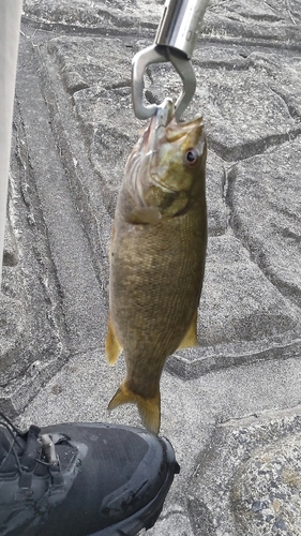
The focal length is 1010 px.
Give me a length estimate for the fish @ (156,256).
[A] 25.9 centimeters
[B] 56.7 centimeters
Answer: [A]
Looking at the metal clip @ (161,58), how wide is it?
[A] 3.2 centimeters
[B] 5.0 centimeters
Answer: [B]
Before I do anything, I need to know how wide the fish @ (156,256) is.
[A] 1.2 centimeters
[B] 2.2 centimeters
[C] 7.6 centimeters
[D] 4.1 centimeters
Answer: [C]
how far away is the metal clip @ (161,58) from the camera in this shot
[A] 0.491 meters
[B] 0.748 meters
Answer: [B]
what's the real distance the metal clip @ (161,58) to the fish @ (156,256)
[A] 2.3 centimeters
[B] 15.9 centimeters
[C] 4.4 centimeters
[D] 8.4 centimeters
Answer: [B]
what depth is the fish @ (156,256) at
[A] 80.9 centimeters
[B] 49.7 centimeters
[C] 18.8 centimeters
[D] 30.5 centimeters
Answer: [A]
